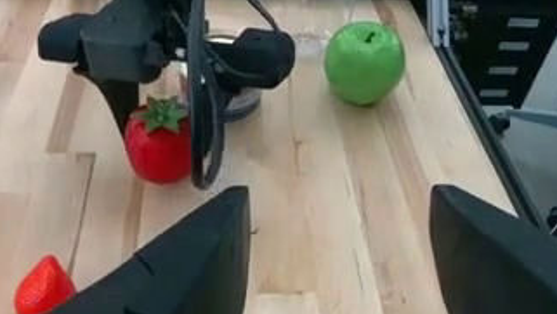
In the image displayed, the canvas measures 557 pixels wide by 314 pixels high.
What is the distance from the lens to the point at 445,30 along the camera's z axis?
0.663m

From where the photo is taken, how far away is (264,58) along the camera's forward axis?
38.7 cm

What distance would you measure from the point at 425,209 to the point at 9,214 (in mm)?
336

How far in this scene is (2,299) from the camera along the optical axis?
15.57 inches

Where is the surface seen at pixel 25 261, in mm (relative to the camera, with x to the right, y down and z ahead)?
(-183, 74, 417)

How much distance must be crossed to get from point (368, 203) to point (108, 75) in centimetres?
24.0

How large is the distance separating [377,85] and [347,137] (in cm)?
5.8

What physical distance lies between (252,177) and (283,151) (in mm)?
44

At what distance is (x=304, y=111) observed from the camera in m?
0.557

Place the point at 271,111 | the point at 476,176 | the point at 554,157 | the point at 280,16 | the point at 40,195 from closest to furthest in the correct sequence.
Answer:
1. the point at 40,195
2. the point at 476,176
3. the point at 271,111
4. the point at 280,16
5. the point at 554,157

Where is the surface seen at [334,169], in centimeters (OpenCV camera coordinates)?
(5.0, 1.0, 50.7)

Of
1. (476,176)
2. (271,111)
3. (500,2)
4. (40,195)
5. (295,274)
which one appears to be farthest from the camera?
(500,2)

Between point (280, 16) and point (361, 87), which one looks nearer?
point (361, 87)

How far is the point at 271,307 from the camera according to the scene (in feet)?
1.339

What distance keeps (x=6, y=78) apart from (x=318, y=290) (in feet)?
1.209

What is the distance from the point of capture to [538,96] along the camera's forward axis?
1.975m

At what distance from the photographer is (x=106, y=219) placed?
0.448m

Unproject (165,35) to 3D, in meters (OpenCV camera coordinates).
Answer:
(-0.073, -0.079, 0.360)

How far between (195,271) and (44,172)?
444 mm

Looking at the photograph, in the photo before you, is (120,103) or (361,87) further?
(361,87)

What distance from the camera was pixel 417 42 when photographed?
2.184 ft

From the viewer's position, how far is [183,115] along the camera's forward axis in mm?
446

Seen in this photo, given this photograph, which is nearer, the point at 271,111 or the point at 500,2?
the point at 271,111
